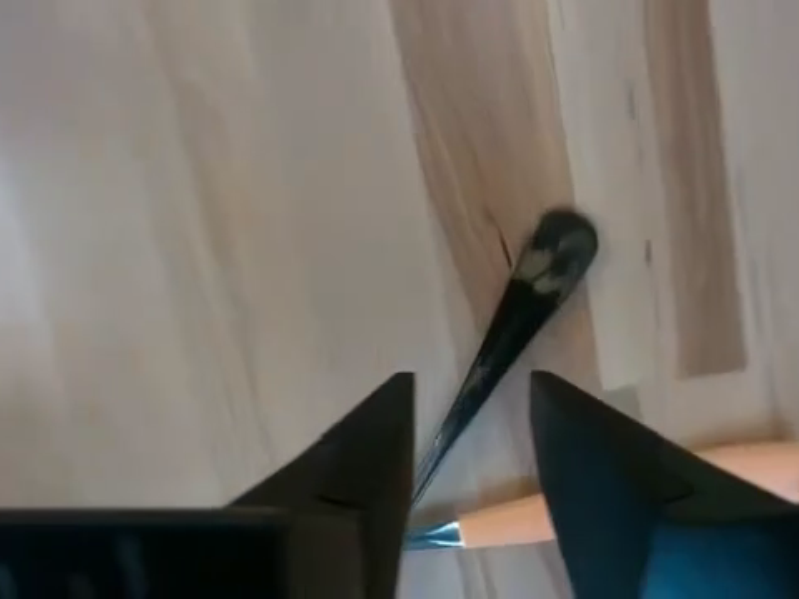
Is the straight-line separation between the orange fork located at (783, 470) and the gripper's fingertips at most 30 cm?
Yes
Tell me whether the black fork located at (511, 325) is left or right of the orange fork located at (783, 470) in the image.
left
Looking from the orange fork located at (783, 470) in the image, is the black fork located at (511, 325) up or down?
up
Does the gripper overshoot the black fork located at (511, 325) with its fingertips when it advances 3.6 cm in its pointing direction?
No
